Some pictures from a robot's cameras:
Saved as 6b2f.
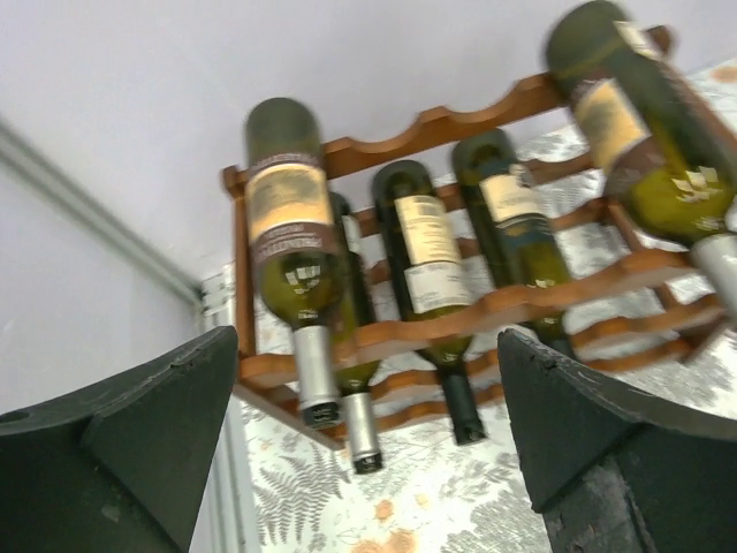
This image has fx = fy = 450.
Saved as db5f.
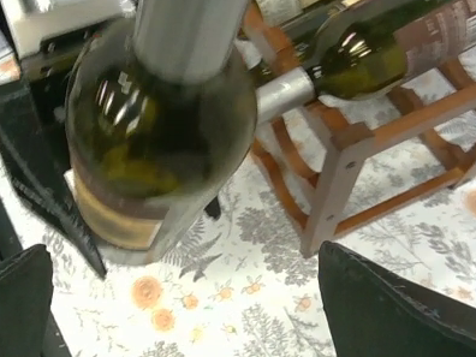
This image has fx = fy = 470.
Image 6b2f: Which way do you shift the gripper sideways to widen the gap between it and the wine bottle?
left
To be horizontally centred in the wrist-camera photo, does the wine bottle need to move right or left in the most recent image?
right
